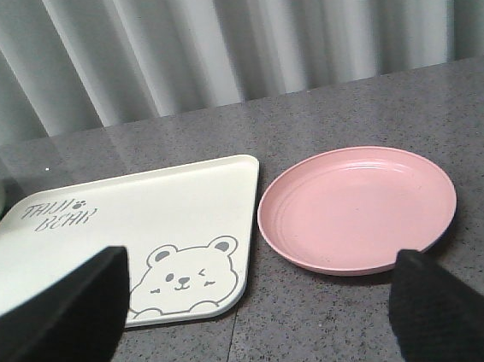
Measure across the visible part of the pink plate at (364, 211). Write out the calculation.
Real span ≈ 18.9 cm
Endpoints: (258, 211), (454, 211)
Span in pixels = 454 − 258 = 196 px
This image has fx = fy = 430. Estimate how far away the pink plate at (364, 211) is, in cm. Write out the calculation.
Depth = focal length × real span / span in pixels = 430 × 18.9 / 196 = 41.5 cm
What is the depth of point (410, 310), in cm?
11.0
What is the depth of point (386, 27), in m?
0.73
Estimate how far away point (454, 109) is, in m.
0.58
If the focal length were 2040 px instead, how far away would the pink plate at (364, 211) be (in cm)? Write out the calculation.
Depth = focal length × real span / span in pixels = 2040 × 18.9 / 196 = 196.7 cm
